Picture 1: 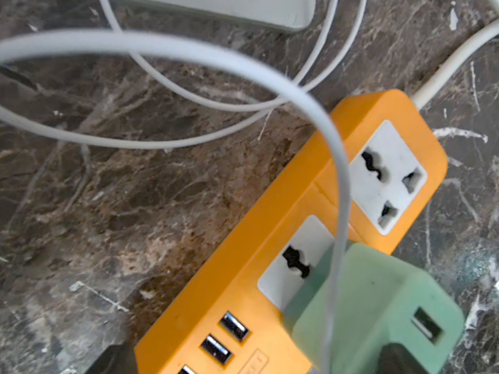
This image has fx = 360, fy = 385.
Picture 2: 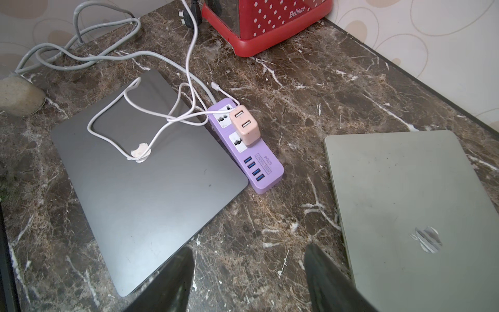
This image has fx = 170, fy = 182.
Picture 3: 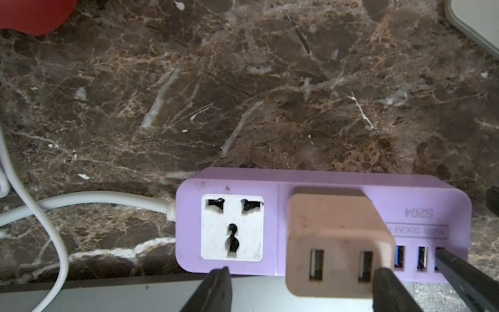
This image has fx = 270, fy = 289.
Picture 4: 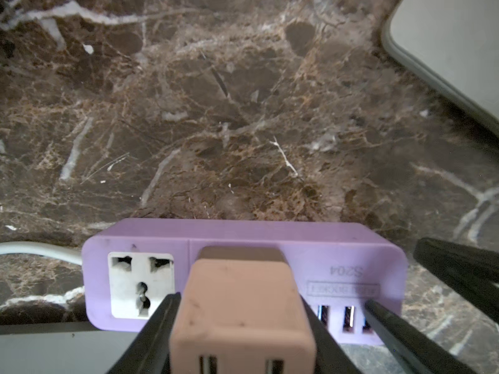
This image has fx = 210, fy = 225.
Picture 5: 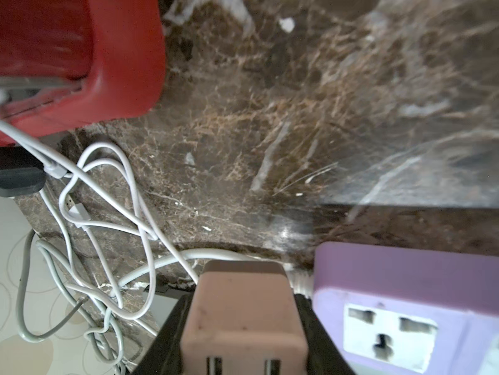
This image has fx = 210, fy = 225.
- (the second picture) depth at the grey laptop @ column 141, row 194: 26.2cm
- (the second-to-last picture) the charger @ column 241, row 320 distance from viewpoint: 6.0cm
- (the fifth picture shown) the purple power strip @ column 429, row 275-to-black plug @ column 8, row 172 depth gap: 5.7cm
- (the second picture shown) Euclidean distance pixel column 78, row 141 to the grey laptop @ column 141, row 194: 15.6cm
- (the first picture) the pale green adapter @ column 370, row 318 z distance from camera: 10.6cm
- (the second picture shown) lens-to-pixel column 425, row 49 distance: 34.6cm
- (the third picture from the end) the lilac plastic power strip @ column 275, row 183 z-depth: 14.3cm
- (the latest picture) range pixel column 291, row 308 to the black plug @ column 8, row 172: 21.4cm
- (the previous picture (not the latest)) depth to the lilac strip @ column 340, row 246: 10.2cm
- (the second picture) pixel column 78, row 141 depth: 29.9cm
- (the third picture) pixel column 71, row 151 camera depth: 19.9cm
